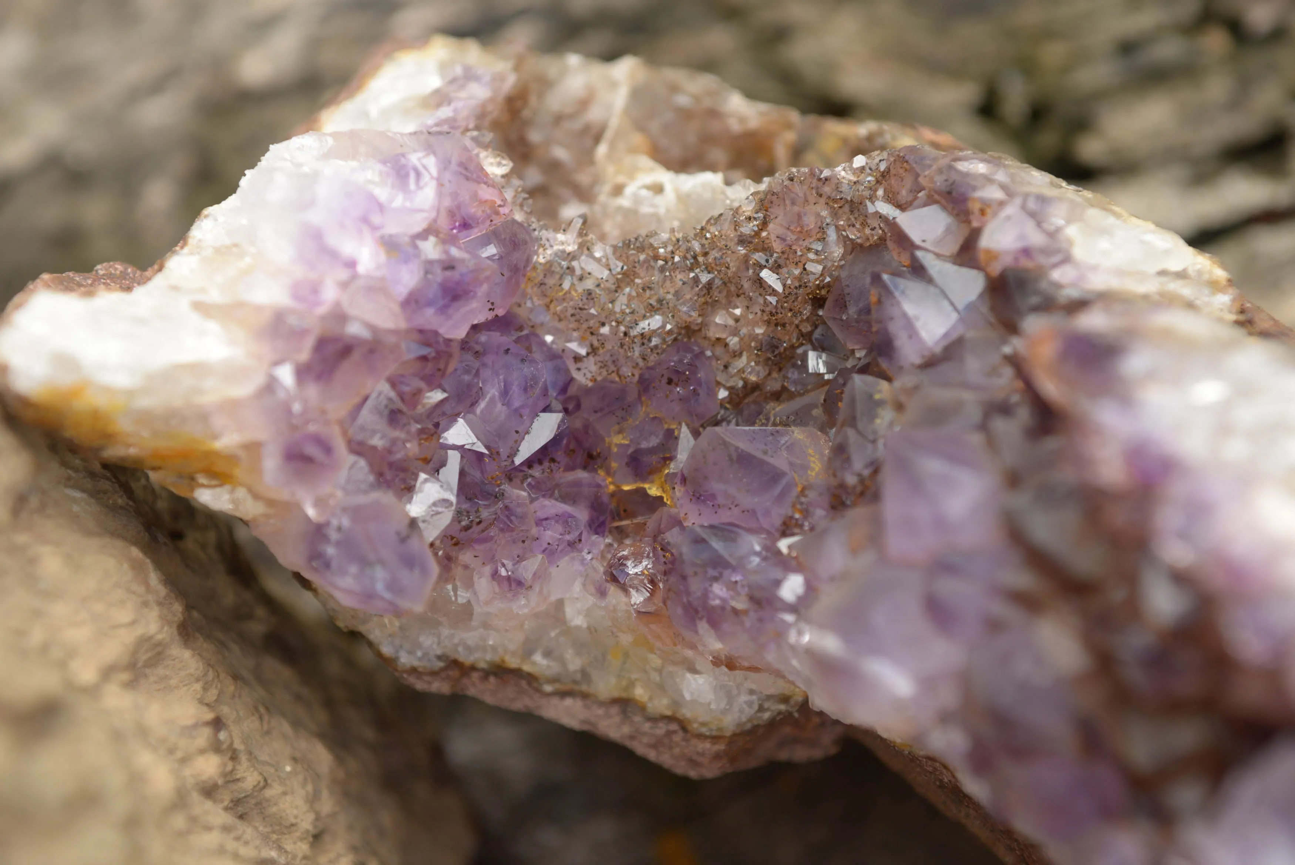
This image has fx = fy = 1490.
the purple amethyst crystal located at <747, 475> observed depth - 95mm
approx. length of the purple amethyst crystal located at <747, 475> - 10mm
